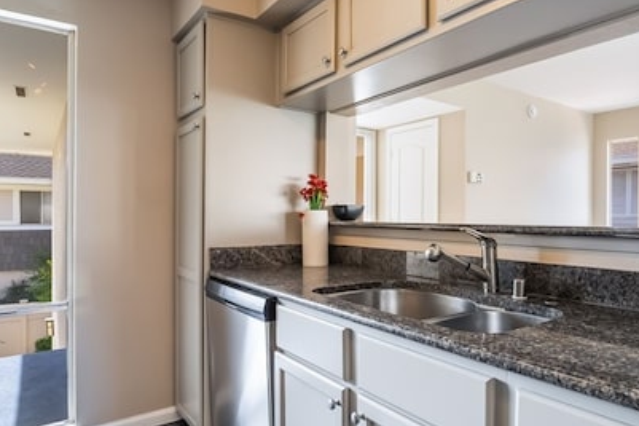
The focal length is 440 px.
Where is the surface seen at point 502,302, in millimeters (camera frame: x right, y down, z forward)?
(602, 291, 1399)

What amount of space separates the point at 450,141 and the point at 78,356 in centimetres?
316

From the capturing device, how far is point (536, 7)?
1180 millimetres

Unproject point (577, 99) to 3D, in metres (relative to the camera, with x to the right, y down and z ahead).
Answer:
(2.58, -1.13, 4.20)

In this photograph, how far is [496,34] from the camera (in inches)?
54.2

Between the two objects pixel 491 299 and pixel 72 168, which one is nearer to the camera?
pixel 491 299

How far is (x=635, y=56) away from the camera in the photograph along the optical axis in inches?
118

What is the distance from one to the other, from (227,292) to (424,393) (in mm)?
1102

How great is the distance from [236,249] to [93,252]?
29.1 inches

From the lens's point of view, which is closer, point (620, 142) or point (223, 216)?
point (223, 216)

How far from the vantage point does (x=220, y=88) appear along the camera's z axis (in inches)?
85.8

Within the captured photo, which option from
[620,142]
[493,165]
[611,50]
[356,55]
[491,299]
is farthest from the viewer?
[620,142]

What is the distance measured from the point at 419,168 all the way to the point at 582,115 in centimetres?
217

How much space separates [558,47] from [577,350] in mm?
1050

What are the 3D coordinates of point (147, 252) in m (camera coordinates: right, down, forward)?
(-0.93, 0.22, 2.44)

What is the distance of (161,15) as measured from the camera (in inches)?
97.1

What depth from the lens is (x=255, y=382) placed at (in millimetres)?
1725

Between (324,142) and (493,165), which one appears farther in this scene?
(493,165)

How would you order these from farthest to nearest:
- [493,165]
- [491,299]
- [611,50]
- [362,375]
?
[493,165] → [611,50] → [491,299] → [362,375]

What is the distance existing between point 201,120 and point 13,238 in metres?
1.10

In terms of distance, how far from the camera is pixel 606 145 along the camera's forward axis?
471cm

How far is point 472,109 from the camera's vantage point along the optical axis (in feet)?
12.3

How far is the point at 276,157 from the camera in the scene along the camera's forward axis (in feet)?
7.73
